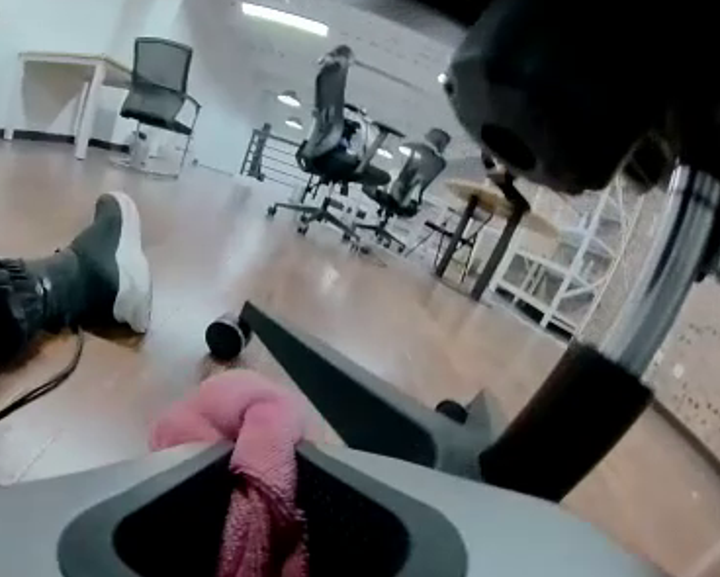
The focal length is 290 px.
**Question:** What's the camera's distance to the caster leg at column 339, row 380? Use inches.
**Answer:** ~9.2 in

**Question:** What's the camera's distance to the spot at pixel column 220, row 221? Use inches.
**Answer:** ~46.9 in

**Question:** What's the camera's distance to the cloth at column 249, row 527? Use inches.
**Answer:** ~3.0 in

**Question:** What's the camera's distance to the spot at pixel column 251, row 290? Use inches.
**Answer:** ~26.2 in

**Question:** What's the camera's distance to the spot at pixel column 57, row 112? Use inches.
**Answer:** ~60.2 in

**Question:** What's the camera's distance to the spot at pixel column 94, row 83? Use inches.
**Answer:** ~49.0 in

